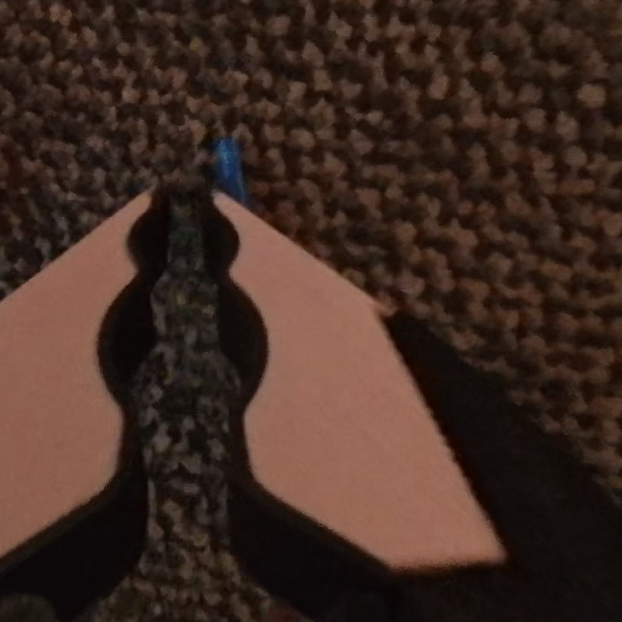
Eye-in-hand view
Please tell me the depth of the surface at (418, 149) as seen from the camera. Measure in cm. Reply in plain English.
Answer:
15 centimeters or so.
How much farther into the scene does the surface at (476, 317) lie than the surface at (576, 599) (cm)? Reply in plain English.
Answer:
Around 9 centimeters deeper.
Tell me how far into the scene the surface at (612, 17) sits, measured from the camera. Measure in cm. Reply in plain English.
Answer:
Maybe 14 centimeters.
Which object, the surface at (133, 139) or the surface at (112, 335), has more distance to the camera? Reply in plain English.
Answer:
The surface at (133, 139).
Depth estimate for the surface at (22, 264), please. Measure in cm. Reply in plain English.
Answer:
15 centimeters or so.
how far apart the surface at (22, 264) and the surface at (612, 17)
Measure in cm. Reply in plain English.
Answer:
The distance is about 14 centimeters.
